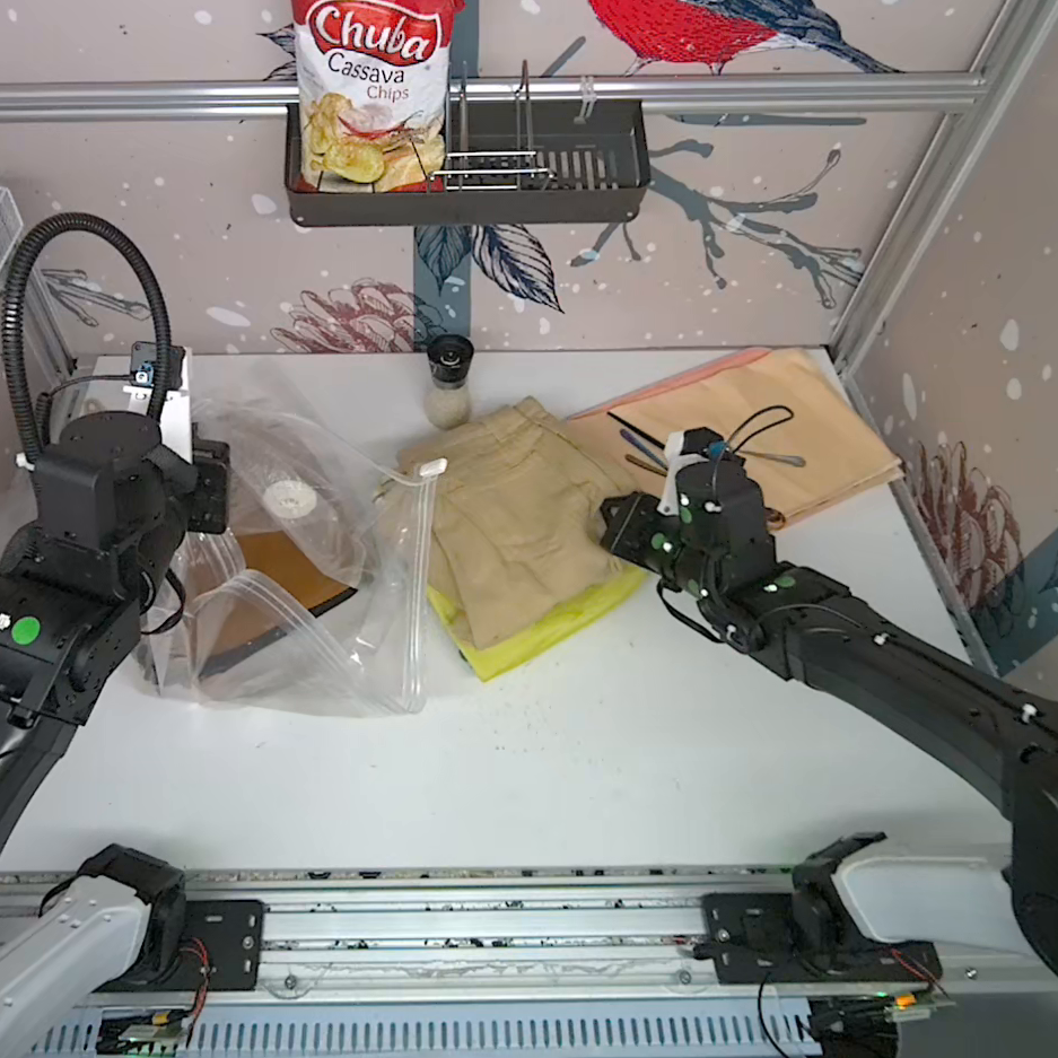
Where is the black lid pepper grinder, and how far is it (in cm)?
(449, 353), 107.8 cm
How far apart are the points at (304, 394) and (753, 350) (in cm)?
67.1
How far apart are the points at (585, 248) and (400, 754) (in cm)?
72.8
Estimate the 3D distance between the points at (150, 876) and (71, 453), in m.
0.396
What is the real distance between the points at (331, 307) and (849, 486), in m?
0.756
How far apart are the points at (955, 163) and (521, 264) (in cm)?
54.7
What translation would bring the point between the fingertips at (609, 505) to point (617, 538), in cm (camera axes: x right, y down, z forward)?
-1.9, 2.0, -11.0
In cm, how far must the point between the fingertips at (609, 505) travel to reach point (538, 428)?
13.9
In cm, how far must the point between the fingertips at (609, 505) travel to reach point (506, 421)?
18.3
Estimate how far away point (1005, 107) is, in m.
0.942
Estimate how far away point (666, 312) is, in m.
1.244
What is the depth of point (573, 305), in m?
1.243
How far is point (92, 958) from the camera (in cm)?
58.4
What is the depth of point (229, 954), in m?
0.738
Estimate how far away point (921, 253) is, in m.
1.102
